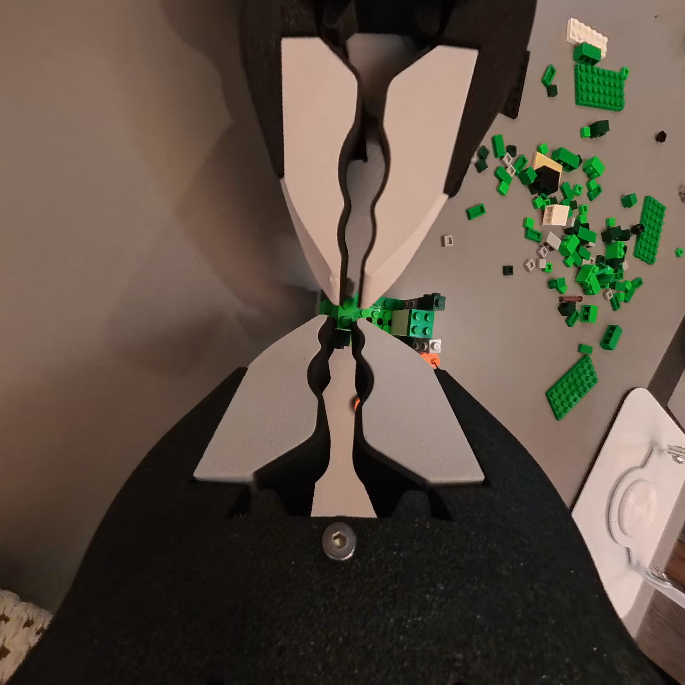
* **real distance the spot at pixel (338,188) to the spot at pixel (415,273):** 4.6 inches
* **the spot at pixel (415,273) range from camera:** 8.4 inches
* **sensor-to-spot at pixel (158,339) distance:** 6.2 inches
